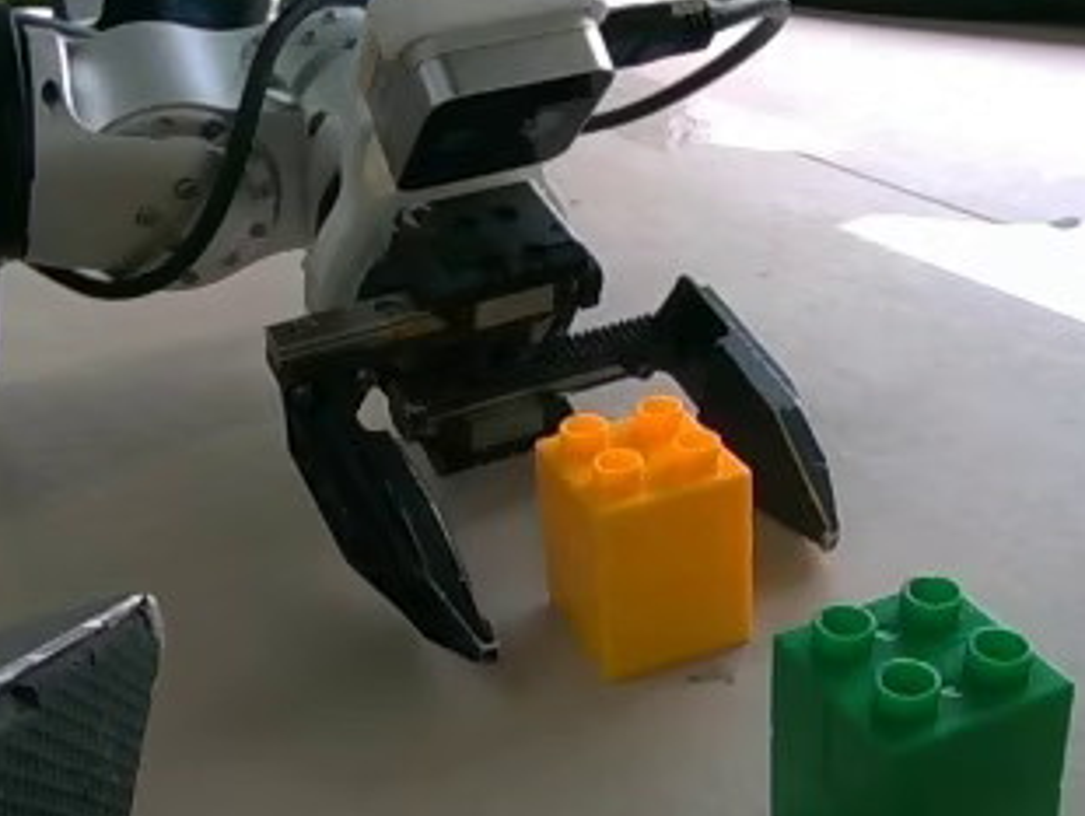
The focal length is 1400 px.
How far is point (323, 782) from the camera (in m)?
0.241
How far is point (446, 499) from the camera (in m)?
0.319
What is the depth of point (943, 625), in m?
0.204
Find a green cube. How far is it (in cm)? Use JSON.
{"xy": [918, 723], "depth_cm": 18.8}
